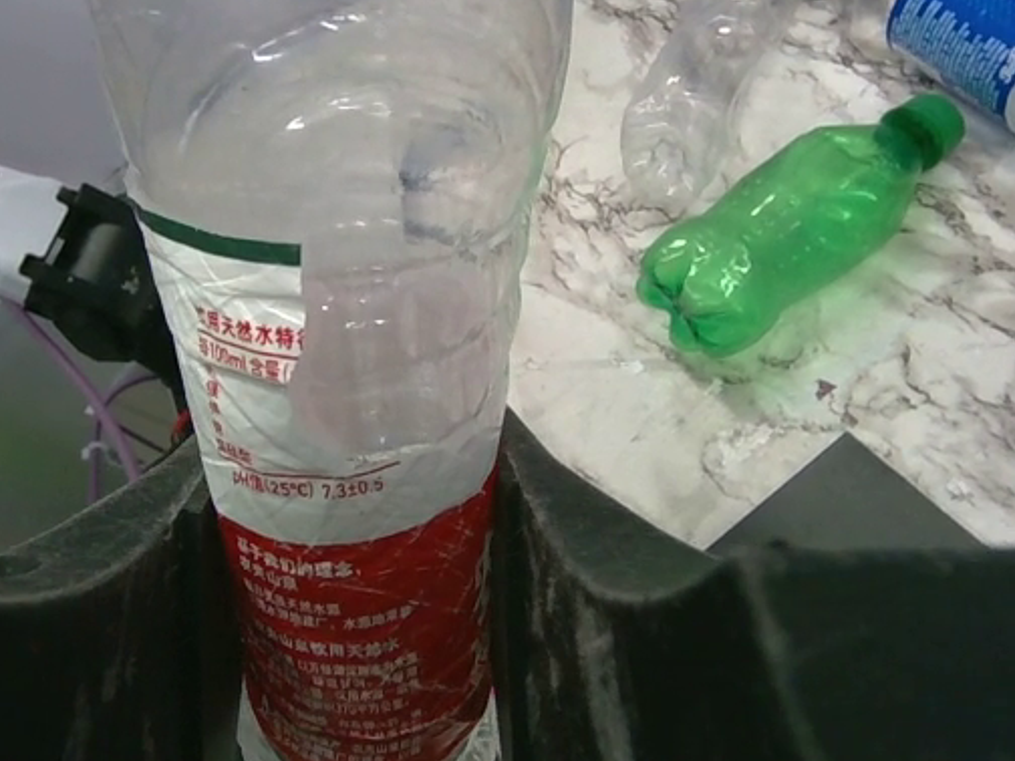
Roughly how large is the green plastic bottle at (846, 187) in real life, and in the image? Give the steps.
Actual span ≈ 16.0 cm
Endpoints: (671, 315), (956, 108)
Span in pixels = √((956 − 671)² + (315 − 108)²) = 352 px
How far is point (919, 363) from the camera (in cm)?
32.8
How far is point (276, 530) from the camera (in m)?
0.092
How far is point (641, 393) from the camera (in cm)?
38.4
